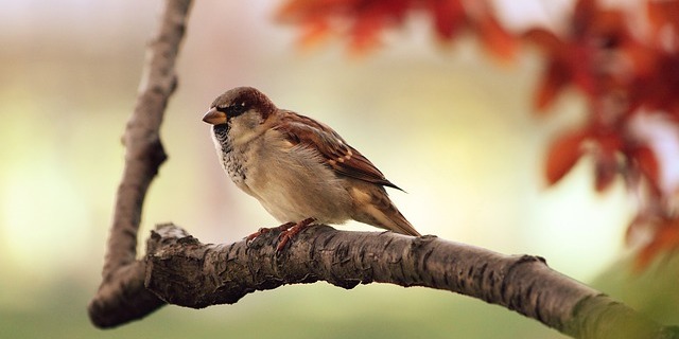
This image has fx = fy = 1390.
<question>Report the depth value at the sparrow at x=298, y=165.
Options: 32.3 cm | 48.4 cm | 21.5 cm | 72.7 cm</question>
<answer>72.7 cm</answer>
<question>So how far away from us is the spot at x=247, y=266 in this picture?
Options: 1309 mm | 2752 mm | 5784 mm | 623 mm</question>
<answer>623 mm</answer>
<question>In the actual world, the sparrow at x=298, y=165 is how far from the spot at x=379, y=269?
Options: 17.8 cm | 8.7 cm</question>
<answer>17.8 cm</answer>
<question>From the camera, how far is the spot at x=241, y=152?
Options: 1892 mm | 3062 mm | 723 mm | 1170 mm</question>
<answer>723 mm</answer>
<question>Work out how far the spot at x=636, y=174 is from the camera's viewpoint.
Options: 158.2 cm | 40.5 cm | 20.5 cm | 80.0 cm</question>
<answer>80.0 cm</answer>
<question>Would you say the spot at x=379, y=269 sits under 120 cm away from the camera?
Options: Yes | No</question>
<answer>Yes</answer>
